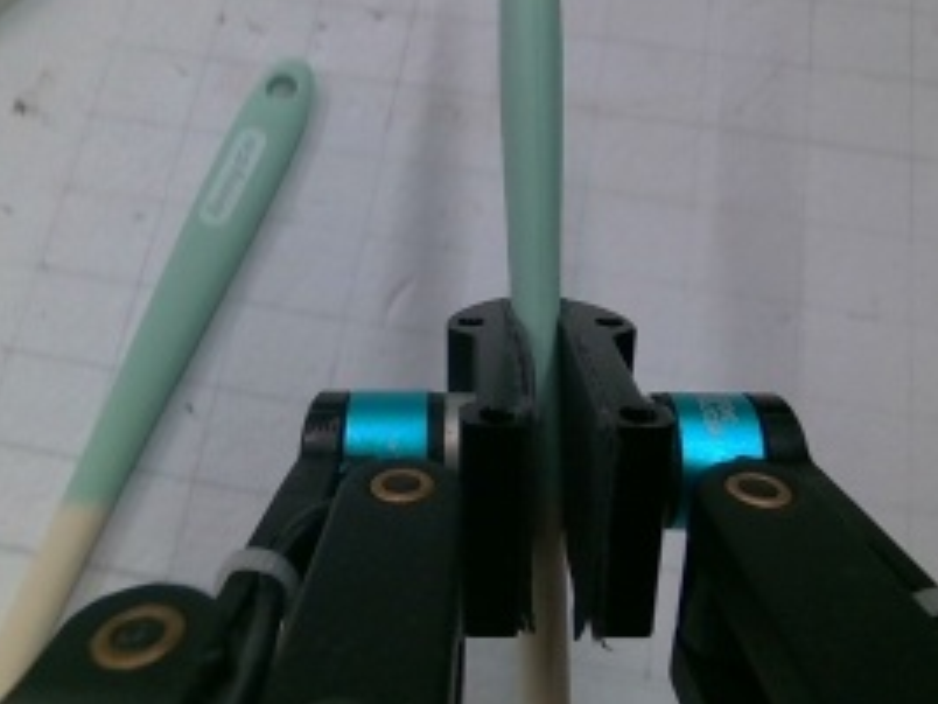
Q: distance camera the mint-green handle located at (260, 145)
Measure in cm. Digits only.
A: 16.8
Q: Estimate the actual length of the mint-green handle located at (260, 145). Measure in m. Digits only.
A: 0.106
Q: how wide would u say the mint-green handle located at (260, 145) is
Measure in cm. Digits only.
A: 1.2
